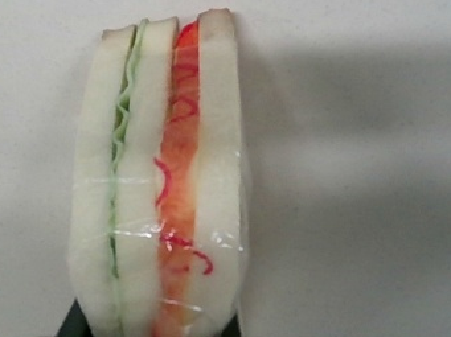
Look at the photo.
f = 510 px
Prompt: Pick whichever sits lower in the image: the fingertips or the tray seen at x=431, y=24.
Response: The fingertips

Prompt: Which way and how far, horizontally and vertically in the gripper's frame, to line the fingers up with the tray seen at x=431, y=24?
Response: 9.1 centimetres to the right, then 9.2 centimetres up

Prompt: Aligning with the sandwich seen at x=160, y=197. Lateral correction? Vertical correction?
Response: 0.3 centimetres to the right, then 4.5 centimetres up

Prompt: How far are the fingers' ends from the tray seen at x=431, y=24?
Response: Around 13.1 centimetres

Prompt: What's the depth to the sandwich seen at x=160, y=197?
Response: Around 13.1 centimetres

